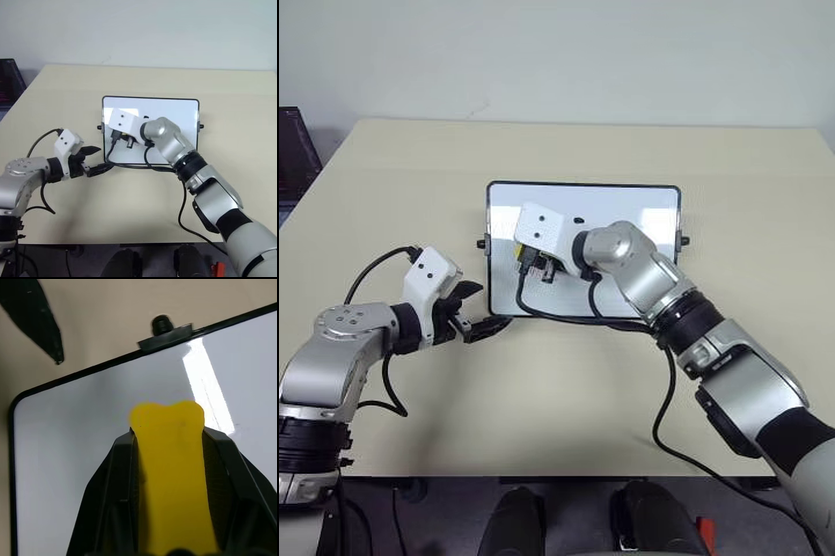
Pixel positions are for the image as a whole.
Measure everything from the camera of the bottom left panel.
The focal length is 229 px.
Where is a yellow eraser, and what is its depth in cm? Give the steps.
Position in the image: (168, 469)
Opposite edges: (143, 482), (205, 475)
Apparent size = sqrt((205 - 143)^2 + (482 - 475)^2) = 62 px
True size: about 2.4 cm
Distance from the camera = focal length * true size / apparent size = 229 * 2.4 / 62 = 8.9 cm
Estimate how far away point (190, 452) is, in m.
0.09
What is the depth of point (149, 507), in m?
0.09
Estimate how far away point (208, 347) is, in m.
0.12
